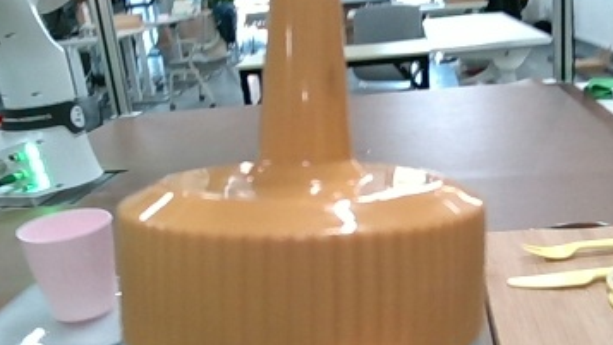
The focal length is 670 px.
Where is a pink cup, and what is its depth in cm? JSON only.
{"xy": [66, 244], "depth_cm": 54.5}
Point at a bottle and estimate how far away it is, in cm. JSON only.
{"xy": [301, 284], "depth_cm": 7.2}
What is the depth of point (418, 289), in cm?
7.7
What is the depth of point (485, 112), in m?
1.44
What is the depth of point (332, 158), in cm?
9.1
